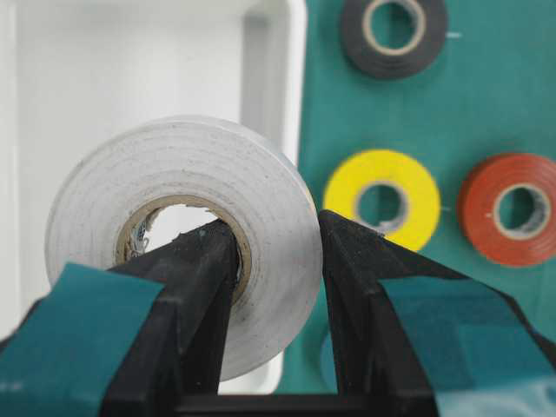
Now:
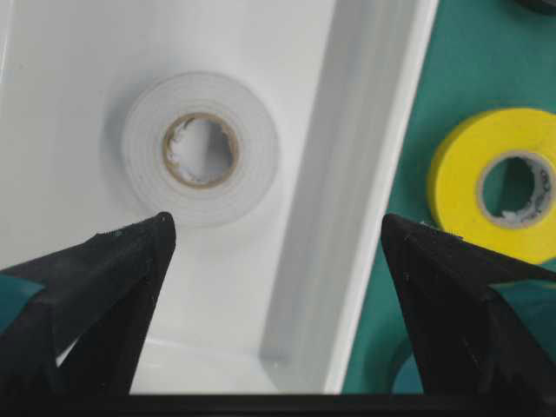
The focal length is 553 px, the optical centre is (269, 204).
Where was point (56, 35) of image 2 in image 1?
[50, 137]
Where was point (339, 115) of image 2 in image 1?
hidden
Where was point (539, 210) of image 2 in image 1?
[402, 219]
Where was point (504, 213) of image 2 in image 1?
[381, 223]
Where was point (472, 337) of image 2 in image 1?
on the gripper
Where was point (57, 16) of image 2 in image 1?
[49, 124]
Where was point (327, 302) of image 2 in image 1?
hidden
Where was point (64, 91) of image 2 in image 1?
[60, 175]
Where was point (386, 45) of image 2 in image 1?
[276, 119]
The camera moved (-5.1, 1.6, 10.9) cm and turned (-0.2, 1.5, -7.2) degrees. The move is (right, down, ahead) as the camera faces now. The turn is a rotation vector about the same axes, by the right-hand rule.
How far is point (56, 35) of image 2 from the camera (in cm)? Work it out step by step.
Match in image 1: (50, 137)
Lens distortion: small
Without the rotation = (50, 137) rotated by (0.2, -1.5, 7.2) degrees = (43, 106)
Parallax in y = 106 - 35 = 71 px
Pixels from centre = 106 - 204 = -98 px
Depth = (focal length * move down - pixels from centre * move ahead) / parallax = (553 * 1.6 - (-98) * 10.9) / 71 = (884.8 - (-1068.2)) / 71 = 1953 / 71 = 27.5 cm
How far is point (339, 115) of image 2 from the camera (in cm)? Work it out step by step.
Match in image 1: hidden, so can't triangulate
Depth by eye: about 27.3 cm
